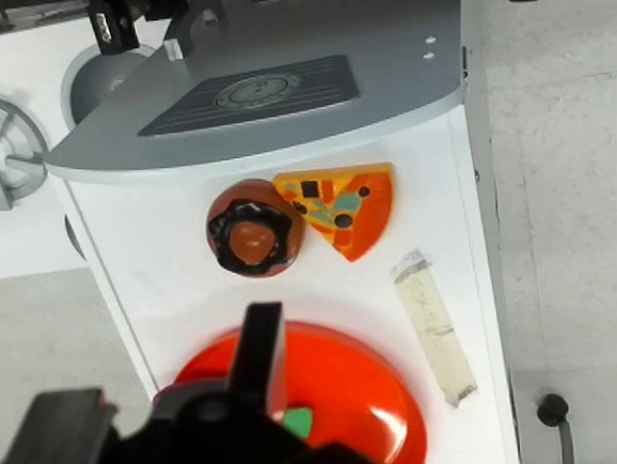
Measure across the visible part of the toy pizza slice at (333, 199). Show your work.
Real size: about 5.2 cm
Edges: (331, 169), (339, 253)
Size in pixels = sqrt((339 - 331)^2 + (253 - 169)^2) = 84 px
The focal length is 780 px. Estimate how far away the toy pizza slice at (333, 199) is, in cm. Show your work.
Distance = focal length * real size / size in pixels = 780 * 5.2 / 84 = 48.3 cm
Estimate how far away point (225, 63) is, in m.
0.560
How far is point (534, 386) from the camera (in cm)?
156.8
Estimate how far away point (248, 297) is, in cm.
51.6
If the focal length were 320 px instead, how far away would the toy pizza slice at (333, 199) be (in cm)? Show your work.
Distance = focal length * real size / size in pixels = 320 * 5.2 / 84 = 19.8 cm
